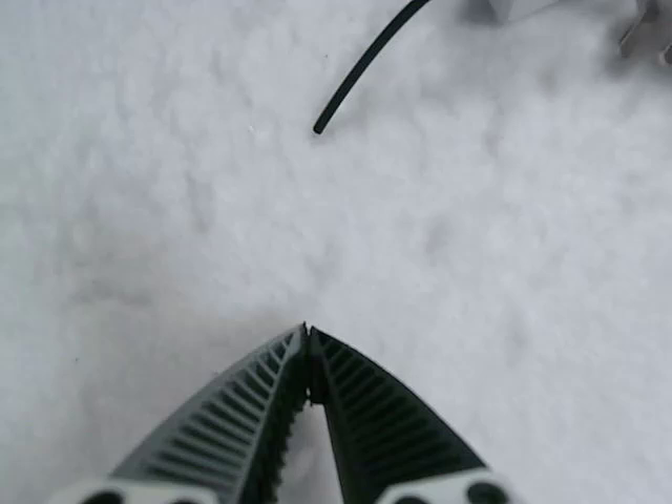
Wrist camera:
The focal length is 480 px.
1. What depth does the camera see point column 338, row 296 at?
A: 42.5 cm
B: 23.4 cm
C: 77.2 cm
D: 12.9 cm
D
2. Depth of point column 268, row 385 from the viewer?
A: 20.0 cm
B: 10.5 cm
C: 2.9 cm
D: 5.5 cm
B
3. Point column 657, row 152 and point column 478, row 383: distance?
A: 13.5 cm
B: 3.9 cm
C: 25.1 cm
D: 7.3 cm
D
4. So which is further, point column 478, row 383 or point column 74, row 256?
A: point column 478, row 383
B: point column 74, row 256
B
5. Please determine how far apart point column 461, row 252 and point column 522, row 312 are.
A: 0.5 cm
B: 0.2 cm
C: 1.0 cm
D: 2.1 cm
D
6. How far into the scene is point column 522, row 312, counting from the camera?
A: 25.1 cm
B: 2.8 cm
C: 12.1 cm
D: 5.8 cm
C
